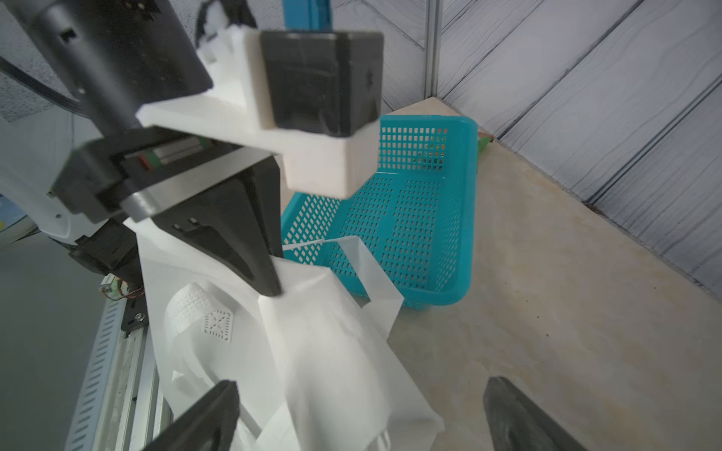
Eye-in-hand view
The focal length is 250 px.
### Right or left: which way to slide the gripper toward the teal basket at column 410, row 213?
That's right.

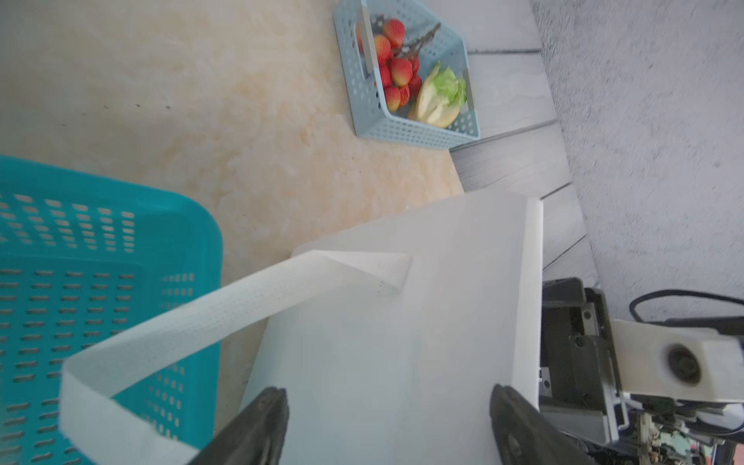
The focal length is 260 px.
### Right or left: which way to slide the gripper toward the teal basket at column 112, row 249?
That's left.

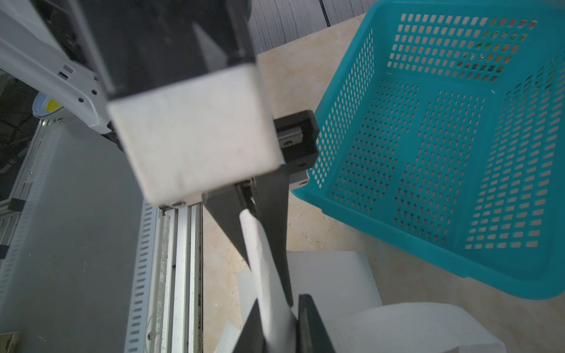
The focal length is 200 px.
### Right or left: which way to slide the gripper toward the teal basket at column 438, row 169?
That's right.

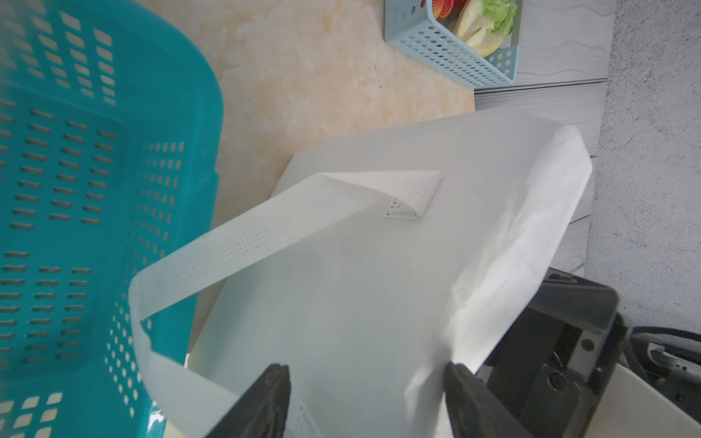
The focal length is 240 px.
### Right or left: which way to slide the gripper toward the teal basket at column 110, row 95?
That's left.

